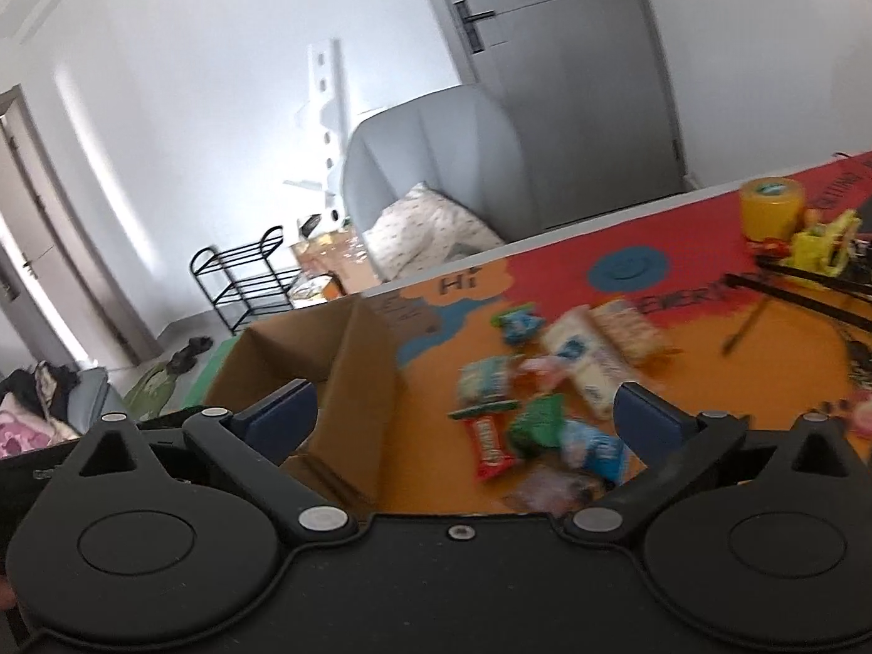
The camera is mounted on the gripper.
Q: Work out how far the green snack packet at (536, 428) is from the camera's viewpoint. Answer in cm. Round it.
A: 32 cm
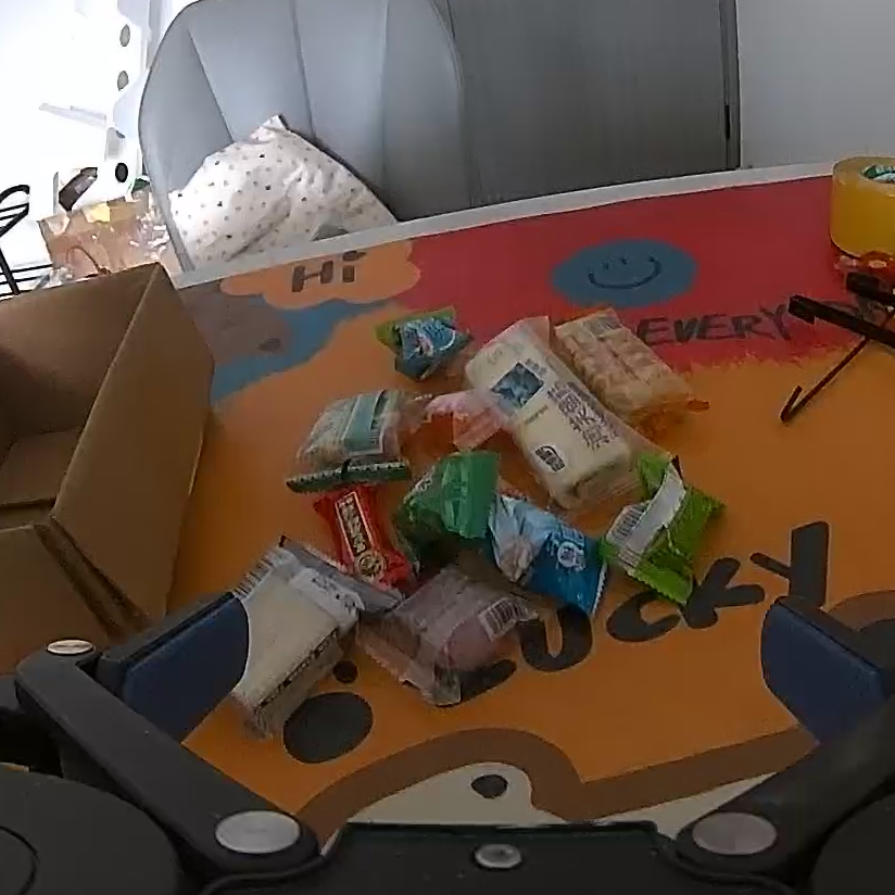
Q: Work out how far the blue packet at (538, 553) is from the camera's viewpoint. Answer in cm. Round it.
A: 32 cm
